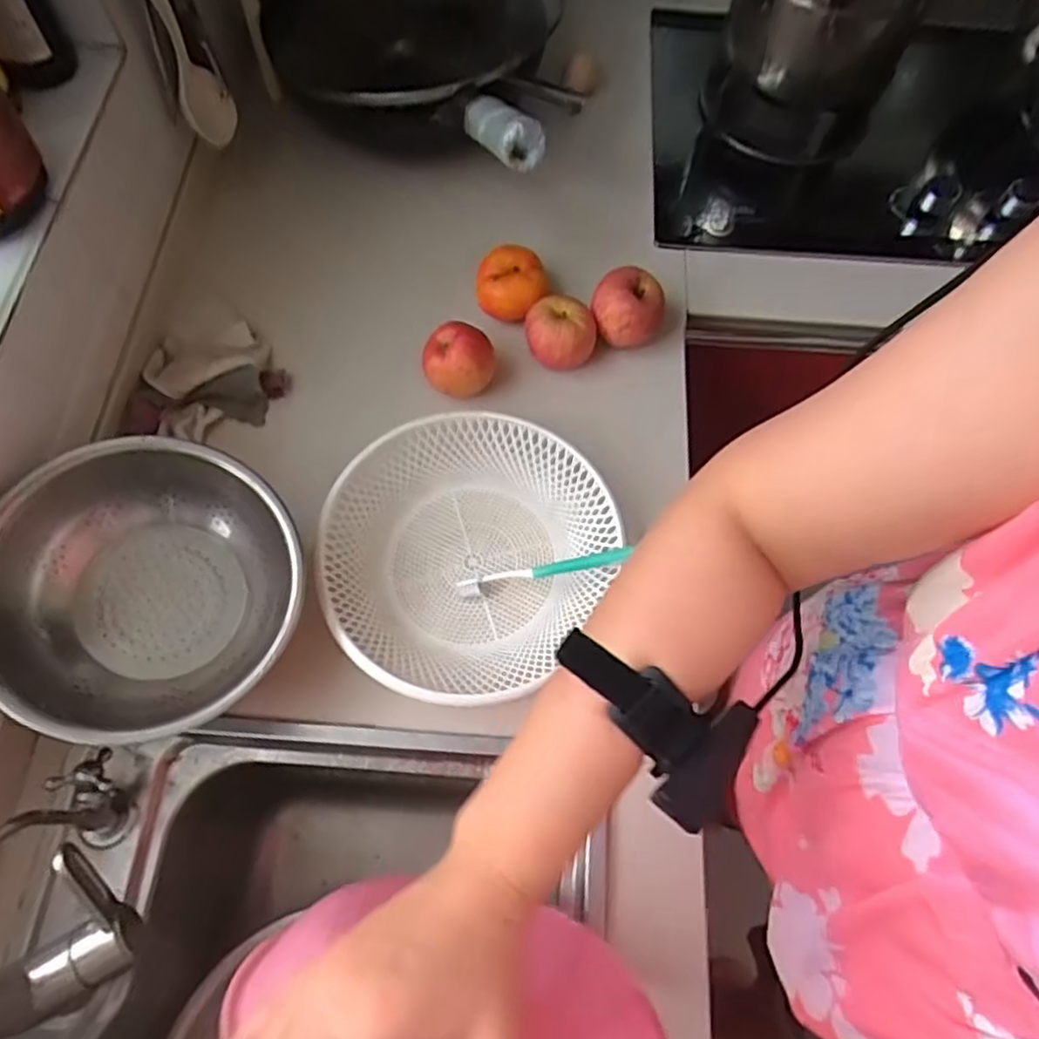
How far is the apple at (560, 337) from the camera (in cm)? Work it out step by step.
Opposite edges: (560, 294), (560, 371)
Real span: about 7.9 cm
Span in the image = 371 - 294 = 77 px
Focal length: about 700 px
Depth = focal length * real span / span in the image = 700 * 7.9 / 77 = 71.8 cm
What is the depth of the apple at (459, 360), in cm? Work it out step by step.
Opposite edges: (459, 321), (459, 399)
Real span: about 7.8 cm
Span in the image = 399 - 321 = 78 px
Depth = focal length * real span / span in the image = 700 * 7.8 / 78 = 70.0 cm
